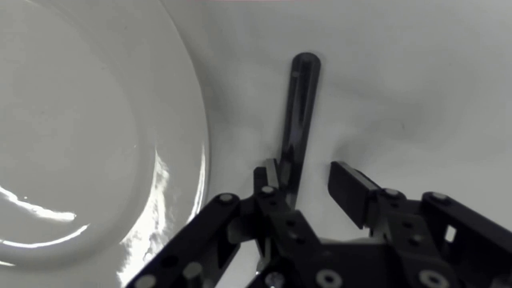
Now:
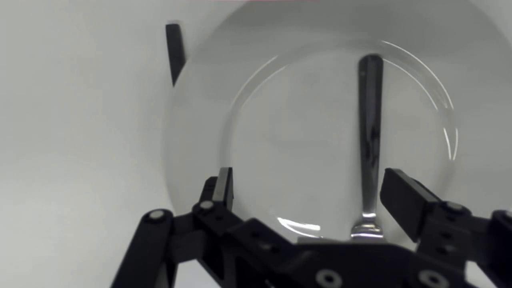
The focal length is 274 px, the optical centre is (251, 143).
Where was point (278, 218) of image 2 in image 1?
out of view
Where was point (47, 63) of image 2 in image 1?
out of view
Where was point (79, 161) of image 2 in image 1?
out of view
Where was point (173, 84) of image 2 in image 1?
out of view
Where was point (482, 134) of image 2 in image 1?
[188, 120]
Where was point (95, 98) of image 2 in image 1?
out of view
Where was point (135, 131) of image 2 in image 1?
out of view
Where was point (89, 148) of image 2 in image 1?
out of view
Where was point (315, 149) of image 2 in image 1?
out of view
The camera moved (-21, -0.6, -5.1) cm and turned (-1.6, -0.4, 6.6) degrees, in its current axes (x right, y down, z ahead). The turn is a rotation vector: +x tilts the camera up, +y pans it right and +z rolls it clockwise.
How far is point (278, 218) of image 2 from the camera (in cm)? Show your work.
In image 1: out of view, so can't triangulate
Depth: about 22.8 cm
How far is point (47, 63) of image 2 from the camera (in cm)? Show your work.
In image 1: out of view, so can't triangulate
Depth: about 20.8 cm
